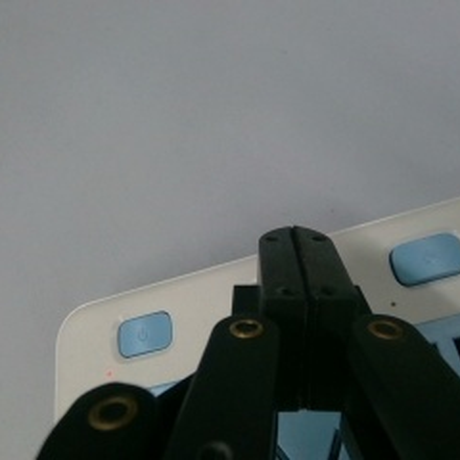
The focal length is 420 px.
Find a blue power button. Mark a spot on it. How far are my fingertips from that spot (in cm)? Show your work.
Where the fingertips would meet: at (281, 254), depth: about 11.2 cm
Blue power button: at (142, 336), depth: about 12.6 cm
Forward = object depth - fingertip depth = 12.6 - 11.2 = 1.4 cm
Right of the fingertips: about -4.1 cm
Down from the fingertips: about 2.6 cm
Straight-line distance = sqrt(forward^2 + right^2 + down^2) = sqrt(1.4^2 + (-4.1)^2 + 2.6^2) = 5.1 cm
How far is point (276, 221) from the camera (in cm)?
16.0
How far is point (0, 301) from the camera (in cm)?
18.6
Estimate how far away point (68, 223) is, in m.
0.19
